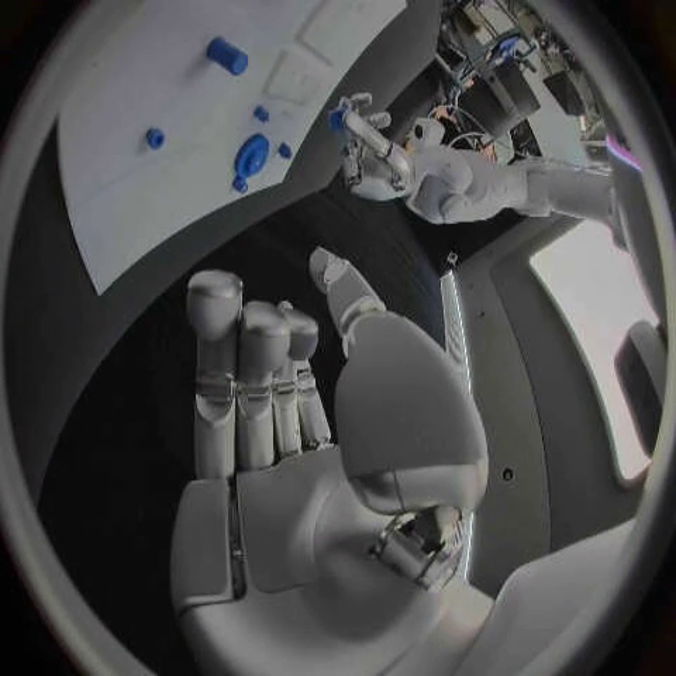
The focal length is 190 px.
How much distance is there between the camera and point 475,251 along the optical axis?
248.0 centimetres

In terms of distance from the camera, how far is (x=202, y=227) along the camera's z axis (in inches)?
9.91

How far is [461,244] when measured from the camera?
2.548 metres

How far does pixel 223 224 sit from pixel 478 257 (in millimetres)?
3319

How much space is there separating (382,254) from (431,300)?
98.3cm

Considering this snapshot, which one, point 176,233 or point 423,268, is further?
point 423,268

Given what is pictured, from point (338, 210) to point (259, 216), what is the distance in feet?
3.782

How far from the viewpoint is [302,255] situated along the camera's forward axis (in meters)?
0.992

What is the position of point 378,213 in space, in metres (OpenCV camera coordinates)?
(0.511, -1.124, 1.921)

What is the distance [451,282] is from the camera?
2591mm

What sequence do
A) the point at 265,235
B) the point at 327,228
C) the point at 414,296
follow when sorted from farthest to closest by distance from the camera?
the point at 414,296
the point at 327,228
the point at 265,235

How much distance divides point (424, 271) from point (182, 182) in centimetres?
271.6

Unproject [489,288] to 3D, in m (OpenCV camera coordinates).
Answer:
(1.933, -0.496, 1.836)

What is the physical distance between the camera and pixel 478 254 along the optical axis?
2377mm

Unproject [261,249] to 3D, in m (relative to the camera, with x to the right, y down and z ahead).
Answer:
(-0.337, -0.335, 0.824)

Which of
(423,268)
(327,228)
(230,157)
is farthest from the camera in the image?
(423,268)

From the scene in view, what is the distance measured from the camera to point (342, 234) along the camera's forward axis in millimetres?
1322

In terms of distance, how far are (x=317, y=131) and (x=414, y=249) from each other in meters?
2.437

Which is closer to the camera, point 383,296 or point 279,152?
point 279,152

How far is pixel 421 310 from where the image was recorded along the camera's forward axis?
1.856m

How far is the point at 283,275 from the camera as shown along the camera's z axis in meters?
0.878

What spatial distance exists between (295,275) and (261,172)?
0.651 meters

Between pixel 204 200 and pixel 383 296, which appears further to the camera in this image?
pixel 383 296
